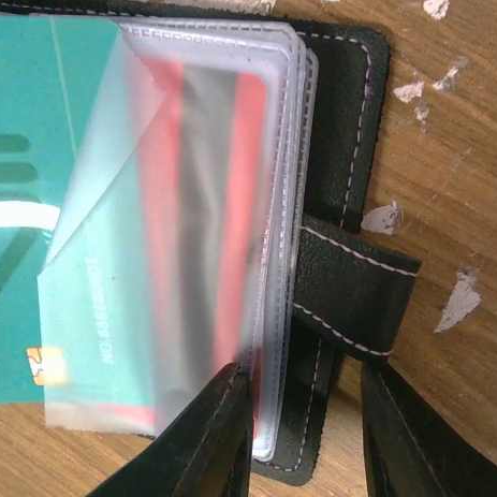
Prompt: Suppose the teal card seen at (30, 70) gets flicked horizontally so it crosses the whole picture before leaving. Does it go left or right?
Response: right

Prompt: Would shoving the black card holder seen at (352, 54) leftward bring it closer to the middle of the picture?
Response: yes

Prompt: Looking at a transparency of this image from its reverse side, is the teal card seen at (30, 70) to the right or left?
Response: right

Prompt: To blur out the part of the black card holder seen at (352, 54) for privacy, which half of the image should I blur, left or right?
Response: right

